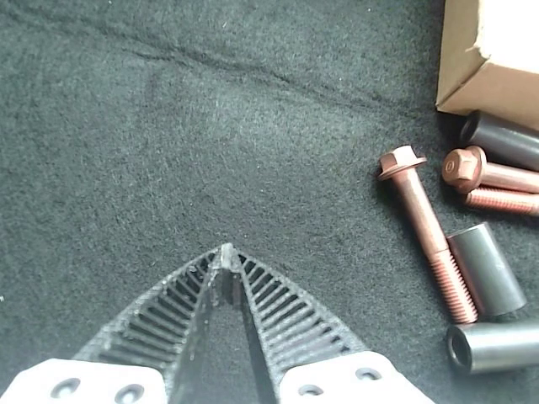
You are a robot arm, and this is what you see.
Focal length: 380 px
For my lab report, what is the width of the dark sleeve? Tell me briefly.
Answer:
17 millimetres
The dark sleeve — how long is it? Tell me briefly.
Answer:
Roughly 35 millimetres at its longest.
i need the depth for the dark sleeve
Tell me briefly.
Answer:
Approximately 150 millimetres.
